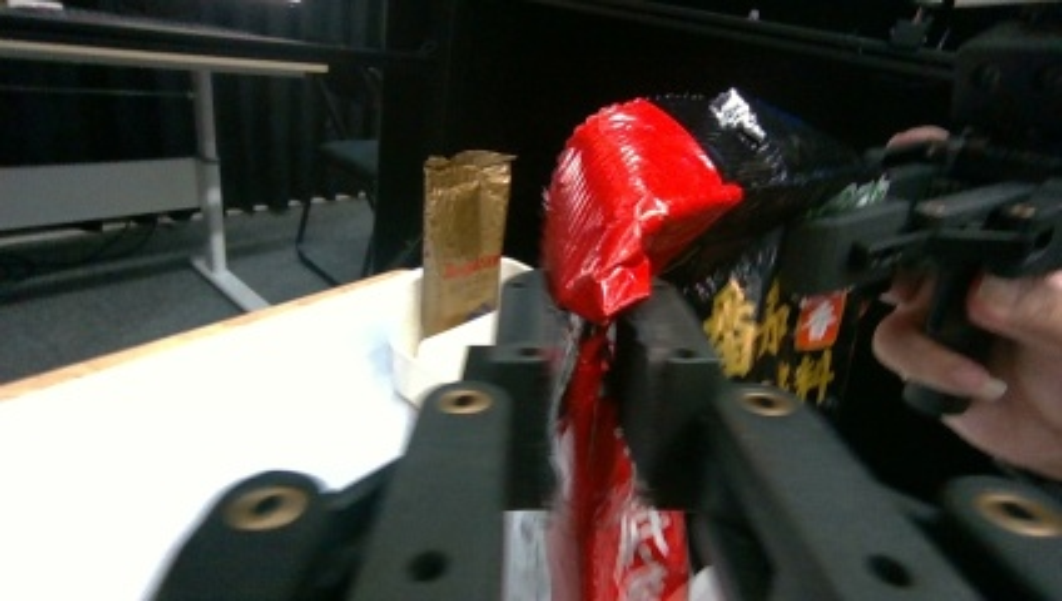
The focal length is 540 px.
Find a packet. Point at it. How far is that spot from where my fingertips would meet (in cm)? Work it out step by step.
Where the fingertips would meet: at (580, 332), depth ~ 11.2 cm
Packet: at (467, 179), depth ~ 41.9 cm
Forward = object depth - fingertip depth = 41.9 - 11.2 = 30.7 cm
Right of the fingertips ~ -5.8 cm
Down from the fingertips ~ -10.0 cm
Straight-line distance = sqrt(forward**2 + right**2 + down**2) = sqrt(30.7**2 + (-5.8)**2 + (-10.0)**2) = 32.8 cm
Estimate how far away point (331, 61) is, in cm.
125.4
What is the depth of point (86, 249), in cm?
182.1
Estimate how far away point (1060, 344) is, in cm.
19.1
